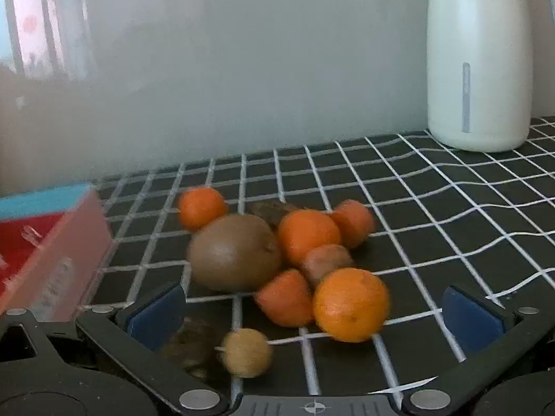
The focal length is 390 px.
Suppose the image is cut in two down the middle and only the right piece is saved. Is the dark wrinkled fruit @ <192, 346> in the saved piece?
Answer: No
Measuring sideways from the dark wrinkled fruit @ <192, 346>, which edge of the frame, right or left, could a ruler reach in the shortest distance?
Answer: Left
